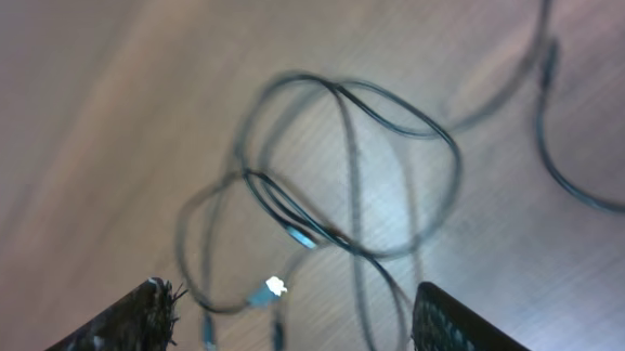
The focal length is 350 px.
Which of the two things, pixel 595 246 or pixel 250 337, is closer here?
pixel 595 246

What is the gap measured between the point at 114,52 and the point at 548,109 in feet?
1.635

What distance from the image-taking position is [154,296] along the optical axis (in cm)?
8.3

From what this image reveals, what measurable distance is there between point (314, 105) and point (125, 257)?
32.7 cm

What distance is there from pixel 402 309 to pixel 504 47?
243 mm

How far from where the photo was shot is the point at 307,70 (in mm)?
355

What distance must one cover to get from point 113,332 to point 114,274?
0.475 meters

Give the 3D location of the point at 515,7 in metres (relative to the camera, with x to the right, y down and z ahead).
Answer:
(0.164, -0.137, 0.287)

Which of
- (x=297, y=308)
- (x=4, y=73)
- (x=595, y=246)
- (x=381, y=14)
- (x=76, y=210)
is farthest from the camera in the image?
(x=76, y=210)

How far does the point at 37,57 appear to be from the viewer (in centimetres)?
41.0

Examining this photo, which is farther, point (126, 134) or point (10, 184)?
point (10, 184)

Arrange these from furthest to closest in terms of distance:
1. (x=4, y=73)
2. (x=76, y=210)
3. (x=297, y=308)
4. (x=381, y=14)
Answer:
(x=76, y=210), (x=4, y=73), (x=297, y=308), (x=381, y=14)

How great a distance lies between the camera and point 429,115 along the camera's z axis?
1.029 ft

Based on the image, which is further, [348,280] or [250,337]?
[250,337]

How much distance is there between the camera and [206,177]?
40.5cm

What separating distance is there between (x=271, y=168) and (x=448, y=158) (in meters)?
0.174

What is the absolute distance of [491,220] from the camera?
11.75 inches

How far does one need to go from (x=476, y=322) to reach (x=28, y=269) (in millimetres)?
686

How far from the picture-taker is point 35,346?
0.538m

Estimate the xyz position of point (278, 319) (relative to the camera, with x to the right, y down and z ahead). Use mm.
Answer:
(-36, 153, 375)

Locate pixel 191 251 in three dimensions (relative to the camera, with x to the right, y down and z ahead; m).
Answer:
(-0.145, 0.091, 0.416)

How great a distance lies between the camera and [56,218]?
511 mm

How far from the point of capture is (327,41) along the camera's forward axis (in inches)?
13.63
